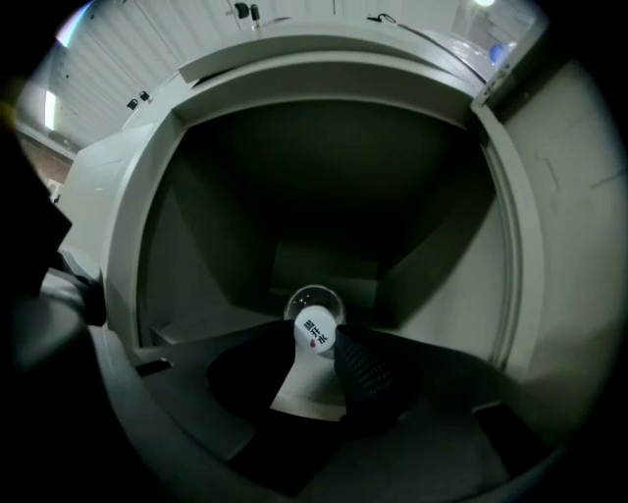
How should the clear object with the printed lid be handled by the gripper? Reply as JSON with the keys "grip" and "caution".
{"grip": "hold it steadily between both fingers", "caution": "avoid squeezing hard enough to deform it"}
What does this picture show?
A dark two-fingered gripper holds a clear container with a white lid in front of an open, pale-framed compartment with a dark interior.
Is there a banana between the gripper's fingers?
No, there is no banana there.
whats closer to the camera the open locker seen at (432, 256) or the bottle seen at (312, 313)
bottle
